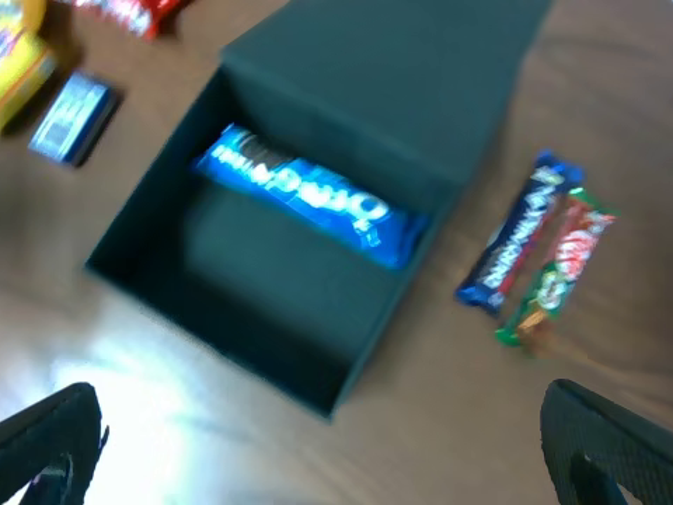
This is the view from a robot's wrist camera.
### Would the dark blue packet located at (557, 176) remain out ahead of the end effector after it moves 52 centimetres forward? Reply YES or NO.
NO

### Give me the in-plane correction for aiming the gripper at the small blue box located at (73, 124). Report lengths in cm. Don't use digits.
left twenty-one centimetres and up one centimetre

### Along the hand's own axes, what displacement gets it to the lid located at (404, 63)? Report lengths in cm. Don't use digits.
right seven centimetres, up six centimetres and forward thirty-two centimetres

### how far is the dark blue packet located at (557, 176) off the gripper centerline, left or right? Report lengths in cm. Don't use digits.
right twenty centimetres

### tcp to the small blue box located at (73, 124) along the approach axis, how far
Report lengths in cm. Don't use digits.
thirty-three centimetres

